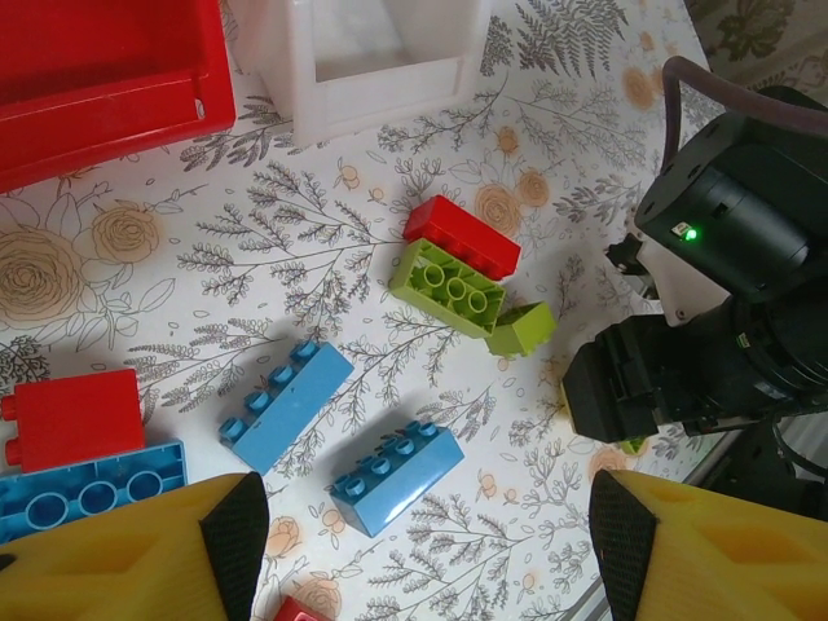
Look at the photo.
Which object is more distant from the gripper's fingertips, the red container seen at (82, 57) or the blue brick seen at (47, 498)?
Answer: the red container
Of the green brick seen at (432, 281) and the blue lego seen at (303, 387), which would the gripper's fingertips have to travel a shorter distance to reach?
Answer: the blue lego
